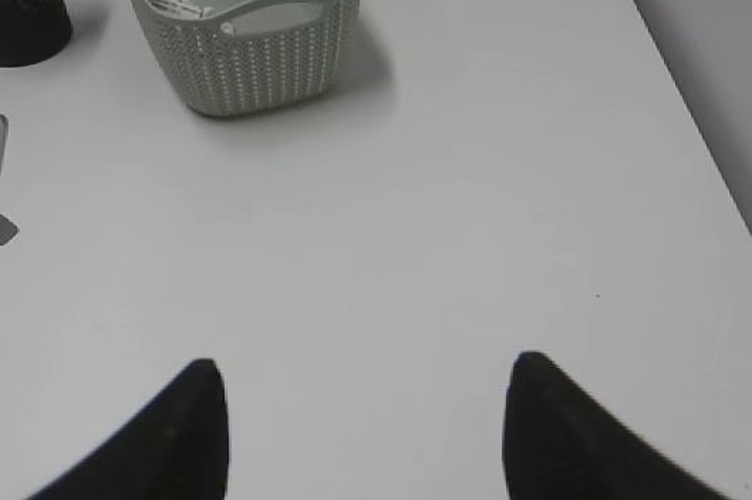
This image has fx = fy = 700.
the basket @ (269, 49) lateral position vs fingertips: Left 5.9 centimeters.
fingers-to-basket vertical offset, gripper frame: Up 1.3 centimeters.
